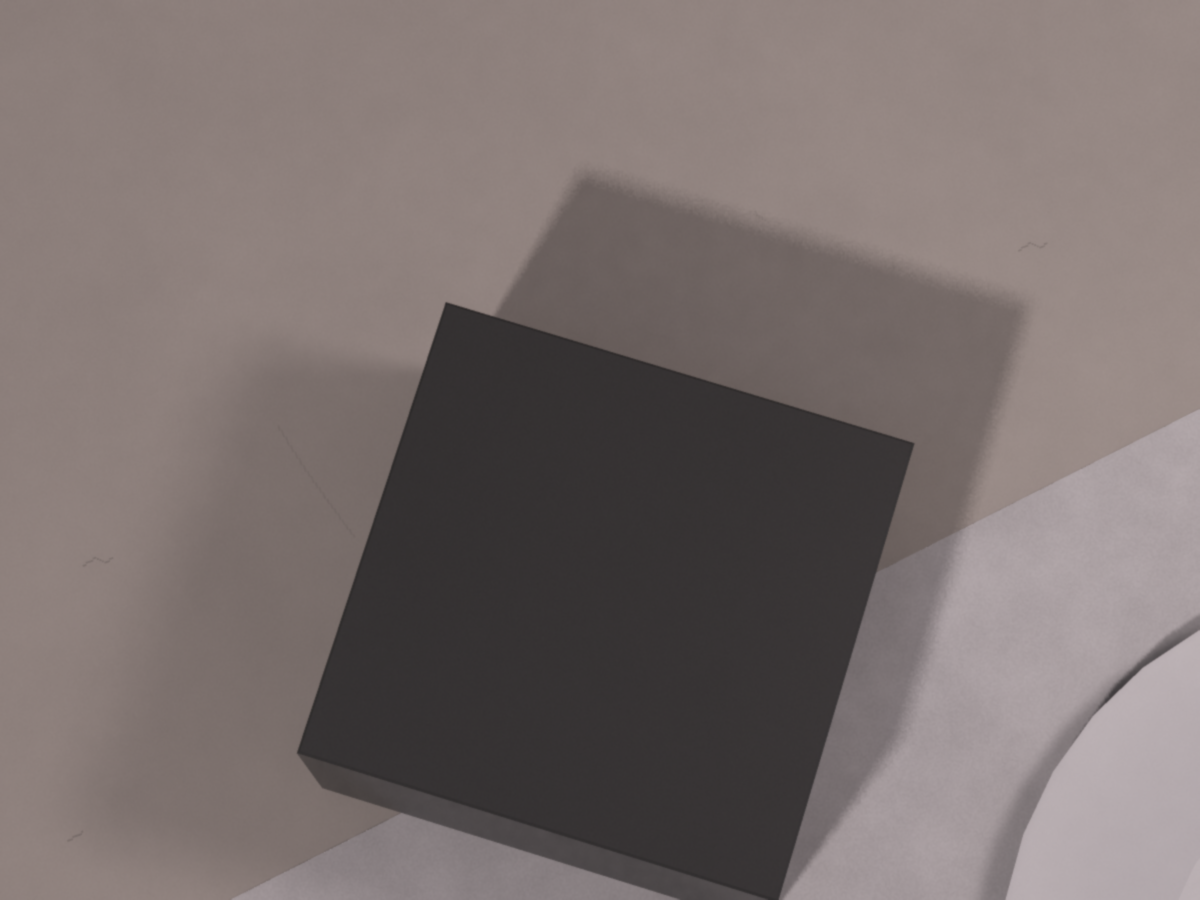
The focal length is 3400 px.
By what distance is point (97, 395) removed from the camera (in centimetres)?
103.5

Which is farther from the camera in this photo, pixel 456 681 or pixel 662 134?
pixel 662 134

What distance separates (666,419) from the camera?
944mm

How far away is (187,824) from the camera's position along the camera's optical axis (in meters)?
1.007

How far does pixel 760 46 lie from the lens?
1.058m

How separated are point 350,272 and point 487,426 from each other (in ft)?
0.391

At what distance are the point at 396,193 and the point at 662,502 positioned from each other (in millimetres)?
165

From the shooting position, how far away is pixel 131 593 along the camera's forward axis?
102.2 cm

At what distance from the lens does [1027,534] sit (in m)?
1.025

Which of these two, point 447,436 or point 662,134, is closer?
point 447,436

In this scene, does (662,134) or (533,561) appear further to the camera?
(662,134)

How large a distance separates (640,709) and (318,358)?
177 millimetres

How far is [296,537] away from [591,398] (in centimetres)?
12.7

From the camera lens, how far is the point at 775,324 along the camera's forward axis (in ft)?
3.409

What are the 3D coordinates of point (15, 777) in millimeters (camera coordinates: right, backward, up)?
(-174, -1010, -97)

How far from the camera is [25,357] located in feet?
3.404

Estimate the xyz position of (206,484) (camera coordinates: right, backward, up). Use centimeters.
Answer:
(-11.9, -102.9, -1.0)
